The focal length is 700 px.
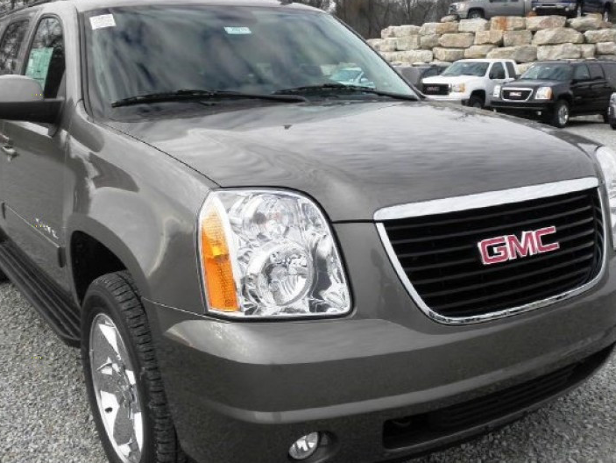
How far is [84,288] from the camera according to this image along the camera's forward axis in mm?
2835

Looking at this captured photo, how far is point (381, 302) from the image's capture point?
76.1 inches

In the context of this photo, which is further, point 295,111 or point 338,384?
point 295,111

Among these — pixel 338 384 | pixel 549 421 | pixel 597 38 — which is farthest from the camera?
pixel 597 38

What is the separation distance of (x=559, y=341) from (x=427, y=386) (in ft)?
1.80

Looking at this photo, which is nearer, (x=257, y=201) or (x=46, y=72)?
(x=257, y=201)

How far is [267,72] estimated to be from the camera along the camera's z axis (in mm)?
3186

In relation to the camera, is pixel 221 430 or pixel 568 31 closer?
pixel 221 430

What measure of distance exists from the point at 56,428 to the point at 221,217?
5.27 feet

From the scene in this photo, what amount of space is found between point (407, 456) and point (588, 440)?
1159 mm

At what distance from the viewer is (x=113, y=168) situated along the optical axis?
240cm

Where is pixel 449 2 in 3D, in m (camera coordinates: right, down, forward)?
(12.57, -20.27, 62.75)

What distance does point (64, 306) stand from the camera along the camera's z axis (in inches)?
126

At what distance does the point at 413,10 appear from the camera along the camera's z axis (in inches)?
2477

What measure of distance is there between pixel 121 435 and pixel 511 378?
1400 millimetres

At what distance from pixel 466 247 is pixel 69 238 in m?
1.53

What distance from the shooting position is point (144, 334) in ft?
7.07

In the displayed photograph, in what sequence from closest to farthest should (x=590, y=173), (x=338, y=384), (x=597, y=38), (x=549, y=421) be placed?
(x=338, y=384)
(x=590, y=173)
(x=549, y=421)
(x=597, y=38)

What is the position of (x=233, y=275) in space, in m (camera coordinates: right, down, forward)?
(-0.20, 0.12, 1.91)

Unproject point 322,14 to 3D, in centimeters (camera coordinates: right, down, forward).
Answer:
(8, -123, 403)

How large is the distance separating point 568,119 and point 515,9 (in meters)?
17.0

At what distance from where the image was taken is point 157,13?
10.7ft

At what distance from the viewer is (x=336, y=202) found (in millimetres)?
1993
